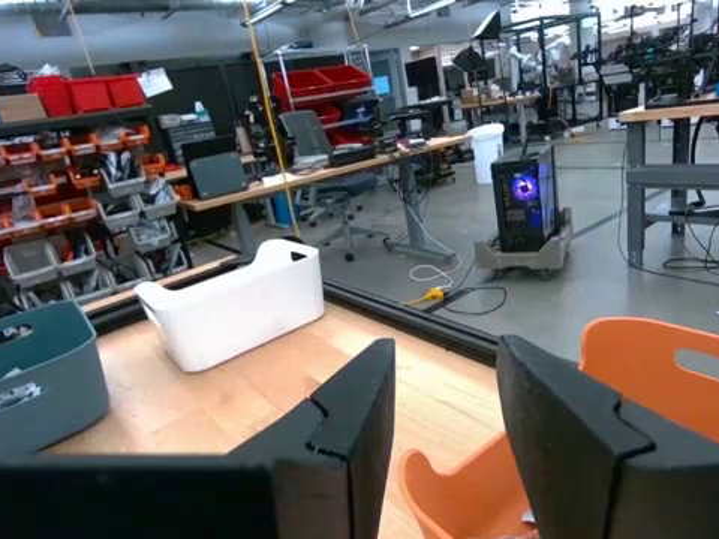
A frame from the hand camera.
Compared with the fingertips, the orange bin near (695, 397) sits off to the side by 0.169 m right.
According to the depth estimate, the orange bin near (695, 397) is 0.291 m from the camera.
